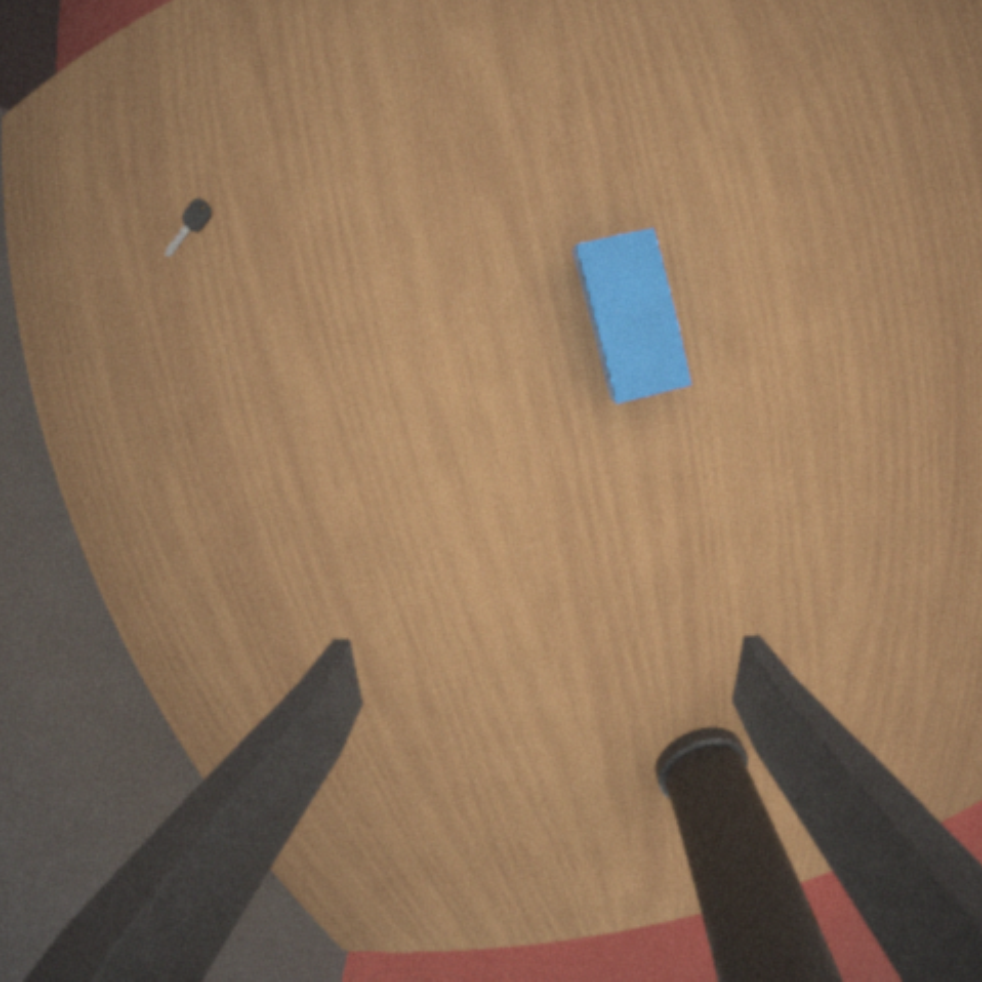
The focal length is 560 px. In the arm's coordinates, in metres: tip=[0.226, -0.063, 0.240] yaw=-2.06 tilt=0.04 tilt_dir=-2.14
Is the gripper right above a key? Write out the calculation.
Key: at (191, 222)
Spot straight below the gripper: (529, 435)
Offset right in the image: about -0.253 m
Offset up in the image: about 0.176 m
Image right, in the arm's axes = (cos(yaw), sin(yaw)) = (cos(-2.06), sin(-2.06)) = (-0.470, -0.883)
Image up, in the arm's axes = (-sin(yaw), cos(yaw)) = (0.883, -0.470)
Move = offset right * image right + offset up * image up = -0.253 * (-0.470, -0.883) + 0.176 * (0.883, -0.470) = (0.274, 0.141) m
Goal = tip + move = (0.226, -0.063) + (0.274, 0.141) = (0.500, 0.078) m
Distance to move = sqrt(0.274^2 + 0.141^2) = 0.308 m
Lined up (within 0.02 m)? 0.308 >= 0.02, so no
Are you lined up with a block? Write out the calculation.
Block: at (632, 314)
Spot straight below the gripper: (529, 435)
Offset right in the image: about 0.066 m
Offset up in the image: about 0.085 m
Image right, in the arm's axes = (cos(yaw), sin(yaw)) = (cos(-2.06), sin(-2.06)) = (-0.470, -0.883)
Image up, in the arm's axes = (-sin(yaw), cos(yaw)) = (0.883, -0.470)
Move = offset right * image right + offset up * image up = 0.066 * (-0.470, -0.883) + 0.085 * (0.883, -0.470) = (0.044, -0.098) m
Goal = tip + move = (0.226, -0.063) + (0.044, -0.098) = (0.270, -0.161) m
Distance to move = sqrt(0.044^2 + (-0.098)^2) = 0.107 m
Lined up (within 0.02 m)? 0.107 >= 0.02, so no
